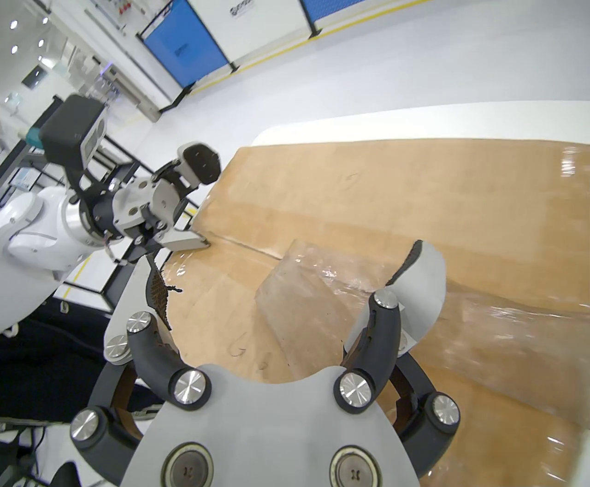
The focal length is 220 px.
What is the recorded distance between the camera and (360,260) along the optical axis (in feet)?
0.474

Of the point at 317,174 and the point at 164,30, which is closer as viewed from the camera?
the point at 317,174

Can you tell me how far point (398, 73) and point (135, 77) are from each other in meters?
3.926

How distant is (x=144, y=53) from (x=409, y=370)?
480.9cm

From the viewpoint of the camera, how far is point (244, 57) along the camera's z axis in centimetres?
305.3

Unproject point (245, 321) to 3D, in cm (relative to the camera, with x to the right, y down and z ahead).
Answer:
(-3.0, 6.1, 16.6)

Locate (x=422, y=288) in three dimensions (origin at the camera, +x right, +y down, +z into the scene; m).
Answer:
(0.048, 0.017, 0.076)

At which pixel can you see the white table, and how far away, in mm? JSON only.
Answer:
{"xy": [368, 120], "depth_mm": 427}

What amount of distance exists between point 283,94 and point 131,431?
98.62 inches

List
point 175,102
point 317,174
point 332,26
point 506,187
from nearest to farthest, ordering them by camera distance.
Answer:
point 506,187, point 317,174, point 332,26, point 175,102

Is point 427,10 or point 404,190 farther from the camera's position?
point 427,10

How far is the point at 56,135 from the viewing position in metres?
0.169

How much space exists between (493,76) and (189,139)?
9.365 ft

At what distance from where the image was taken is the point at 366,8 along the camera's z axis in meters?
2.052

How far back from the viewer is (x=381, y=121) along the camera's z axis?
40.9 cm

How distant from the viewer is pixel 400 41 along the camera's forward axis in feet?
5.186

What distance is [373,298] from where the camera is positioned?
76mm

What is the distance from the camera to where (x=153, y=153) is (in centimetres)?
307.7
